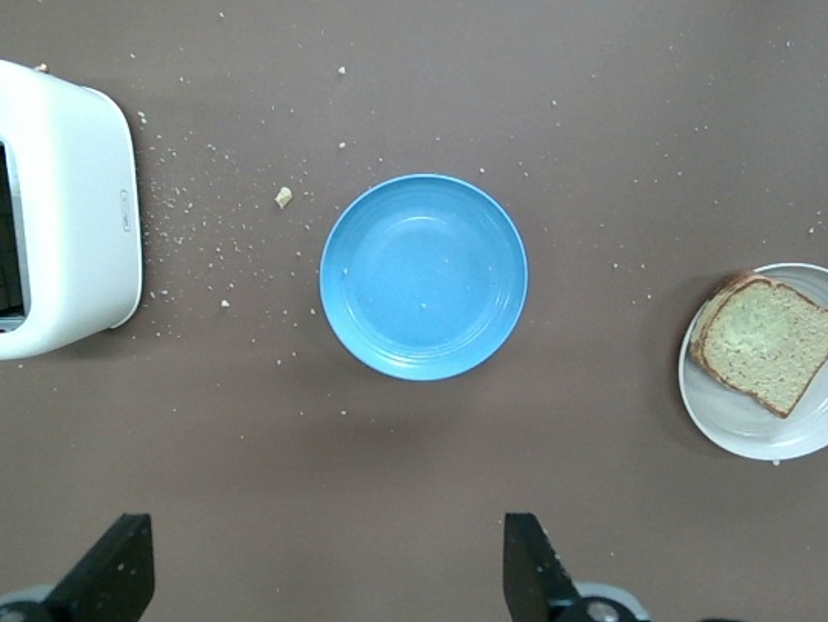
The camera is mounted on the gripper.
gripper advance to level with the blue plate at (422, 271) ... 42.7 cm
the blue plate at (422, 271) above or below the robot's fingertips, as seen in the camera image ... above
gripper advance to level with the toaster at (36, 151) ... 27.4 cm
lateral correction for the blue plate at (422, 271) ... right
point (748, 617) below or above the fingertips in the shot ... below
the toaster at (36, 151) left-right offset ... left by 22.9 cm
